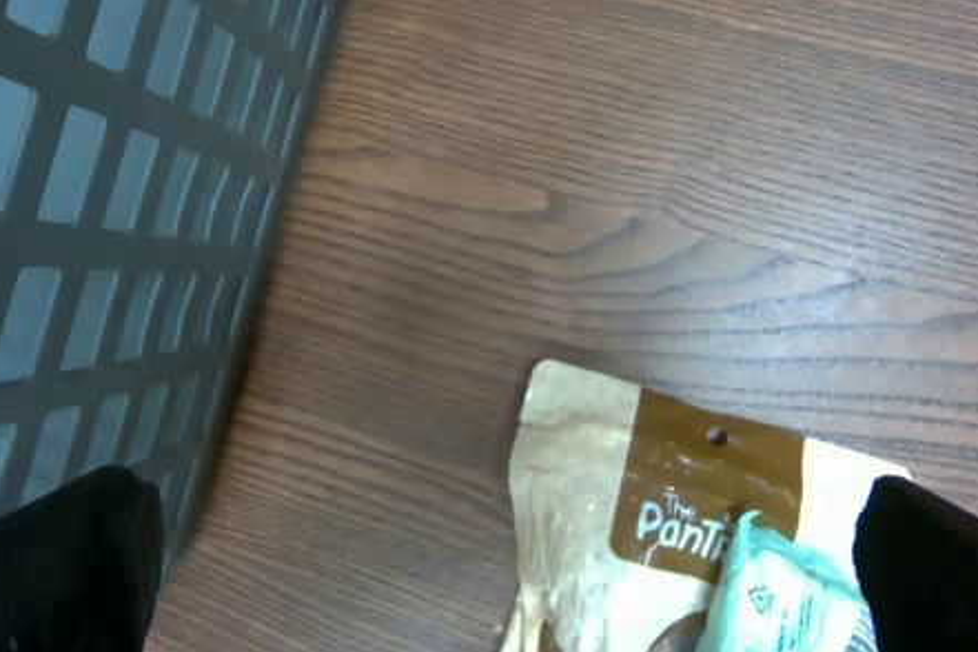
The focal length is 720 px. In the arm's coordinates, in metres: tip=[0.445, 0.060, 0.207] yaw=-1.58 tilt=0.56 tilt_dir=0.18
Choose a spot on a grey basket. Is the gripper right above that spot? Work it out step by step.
Grey basket: at (32, 189)
Spot straight below the gripper: (552, 385)
Error right in the picture ≈ -0.099 m
Error up in the picture ≈ 0.051 m
Picture right, in the arm's axes = (cos(yaw), sin(yaw)) = (cos(-1.58), sin(-1.58)) = (-0.009, -1.000)
Picture up, in the arm's axes = (-sin(yaw), cos(yaw)) = (1.000, -0.009)
Move = error right × picture right + error up × picture up = -0.099 × (-0.009, -1.000) + 0.051 × (1.000, -0.009) = (0.052, 0.099) m
Target = tip + move = (0.445, 0.060) + (0.052, 0.099) = (0.497, 0.159) m
Distance to move = √(0.052² + 0.099²) = 0.112 m
Lined up (within 0.02 m)? 0.112 ≥ 0.02, so no
